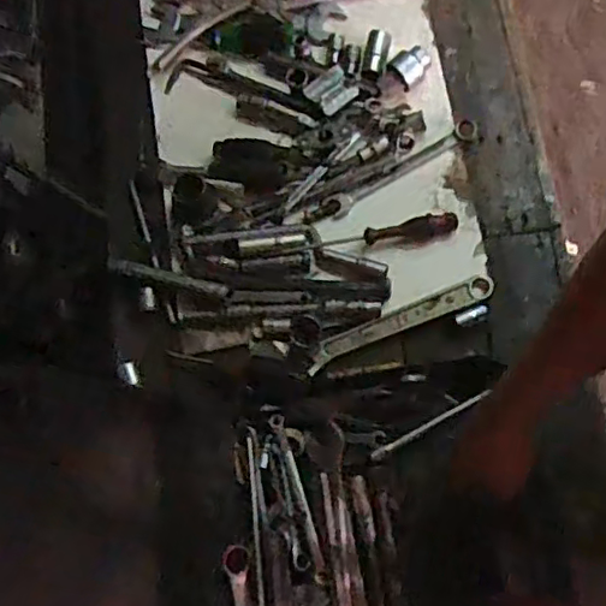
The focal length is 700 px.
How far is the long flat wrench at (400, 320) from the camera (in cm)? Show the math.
Edges: (310, 360), (492, 287)
Physical span across the view ≈ 22.1 cm
Span in pixels = √((492 - 310)² + (360 - 287)²) = 196 px
Depth = focal length · physical span / span in pixels = 700 · 22.1 / 196 = 78.9 cm
